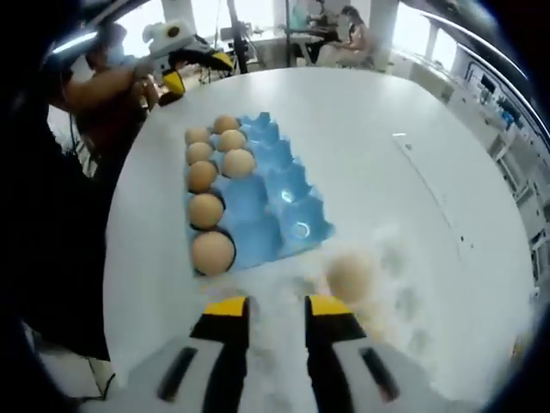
pixel (401, 270)-pixel (357, 140) closer to camera ... pixel (401, 270)
more distant: the loose egg at (348, 275) or pixel (212, 150) ... pixel (212, 150)
measured depth of pixel (153, 318) ... 14.7 cm
